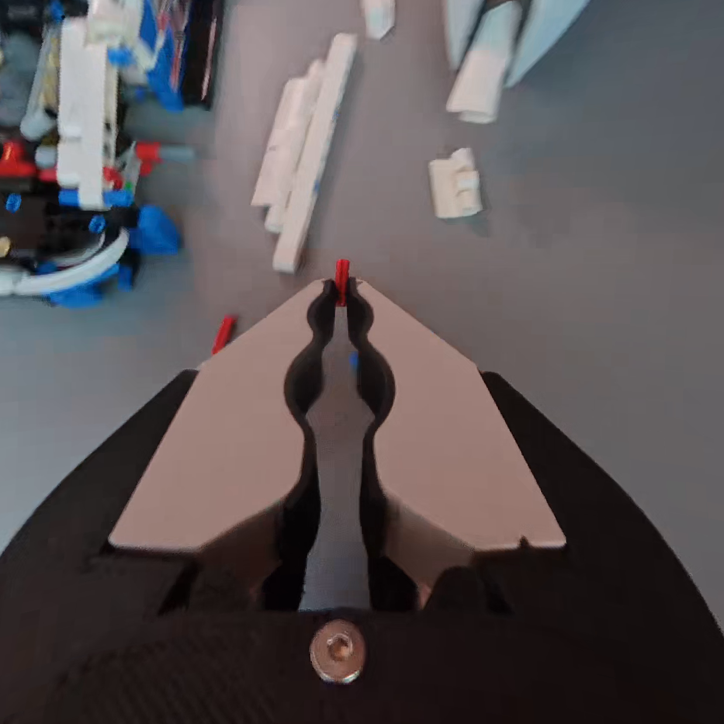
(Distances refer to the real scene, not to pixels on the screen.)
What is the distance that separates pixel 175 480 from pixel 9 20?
17.8cm

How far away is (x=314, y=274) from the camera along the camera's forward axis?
17.7cm

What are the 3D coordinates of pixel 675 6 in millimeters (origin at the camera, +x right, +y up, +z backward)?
(125, 143, -184)

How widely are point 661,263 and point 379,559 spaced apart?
0.463 ft

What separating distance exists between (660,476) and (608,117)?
0.433ft

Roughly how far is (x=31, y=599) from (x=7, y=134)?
0.178 m

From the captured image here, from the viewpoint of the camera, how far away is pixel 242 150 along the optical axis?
18.7 centimetres

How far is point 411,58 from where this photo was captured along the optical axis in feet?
0.619

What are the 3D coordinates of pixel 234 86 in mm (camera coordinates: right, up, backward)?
(-55, 119, -192)

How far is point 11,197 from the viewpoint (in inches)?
5.87

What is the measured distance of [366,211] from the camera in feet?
0.589

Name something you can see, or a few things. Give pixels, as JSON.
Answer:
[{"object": "small red pin", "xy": [342, 281]}]

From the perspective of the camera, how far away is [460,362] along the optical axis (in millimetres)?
101

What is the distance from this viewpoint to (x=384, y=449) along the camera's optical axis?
0.263 ft

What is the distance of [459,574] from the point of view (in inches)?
2.50
